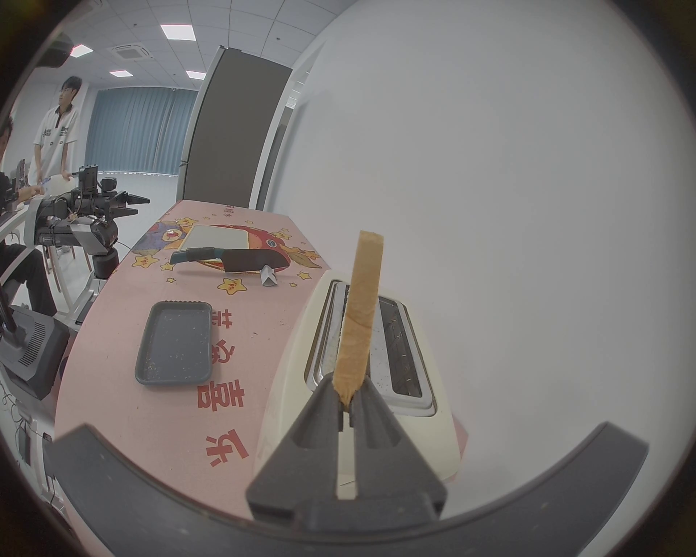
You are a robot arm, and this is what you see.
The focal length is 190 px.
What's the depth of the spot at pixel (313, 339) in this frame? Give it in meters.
0.137 m.
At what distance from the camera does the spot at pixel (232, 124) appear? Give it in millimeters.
841 mm.
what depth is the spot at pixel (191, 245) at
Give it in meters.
0.417 m.
